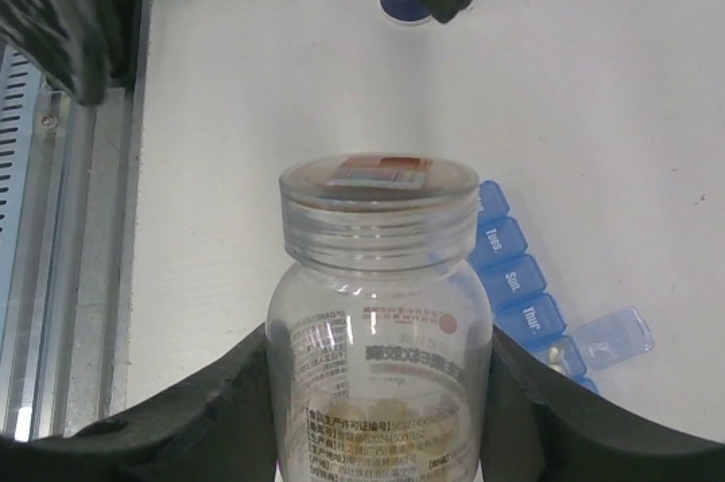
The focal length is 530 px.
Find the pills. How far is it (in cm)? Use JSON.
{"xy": [384, 434], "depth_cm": 10.3}
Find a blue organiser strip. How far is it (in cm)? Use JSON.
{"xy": [526, 295], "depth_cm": 33.0}
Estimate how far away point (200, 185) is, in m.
0.389
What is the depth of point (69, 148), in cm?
40.8
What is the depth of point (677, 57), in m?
0.414
